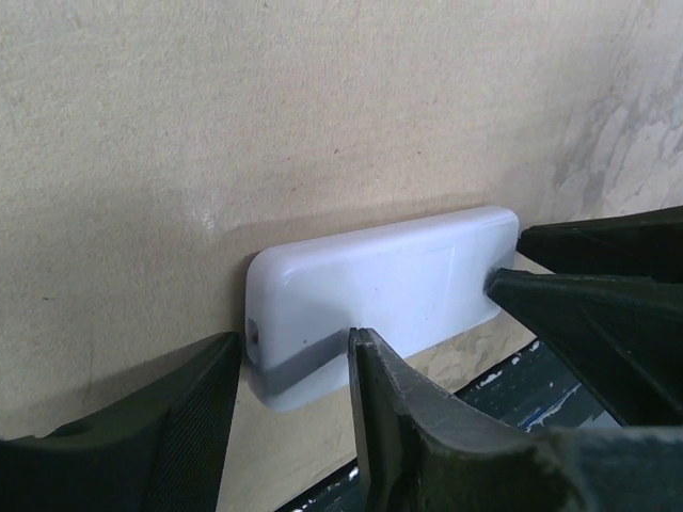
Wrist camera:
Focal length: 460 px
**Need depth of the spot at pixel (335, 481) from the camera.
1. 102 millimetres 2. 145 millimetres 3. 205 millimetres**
3.

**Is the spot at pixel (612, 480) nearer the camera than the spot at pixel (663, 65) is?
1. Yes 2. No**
1.

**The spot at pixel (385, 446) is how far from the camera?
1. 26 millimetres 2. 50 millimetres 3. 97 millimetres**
3.

